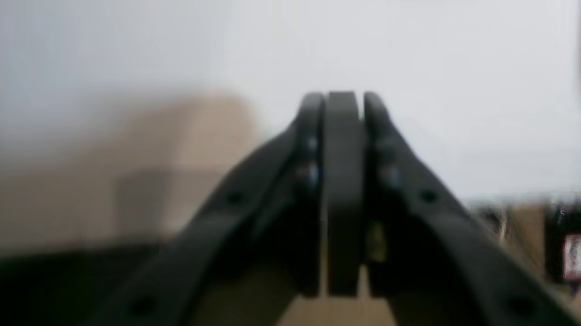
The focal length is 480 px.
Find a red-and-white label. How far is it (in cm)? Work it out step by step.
Pixel: (578, 250)
Edge pixels: (579, 234), (579, 280)
Size in the image = 280 - 234 = 46 px
Physical size ≈ 7.8 cm
Distance from the camera = focal length * physical size / size in the image = 480 * 7.8 / 46 = 81.4 cm
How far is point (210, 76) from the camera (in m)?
0.15
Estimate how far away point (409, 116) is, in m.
0.15
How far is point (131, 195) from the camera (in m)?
0.16
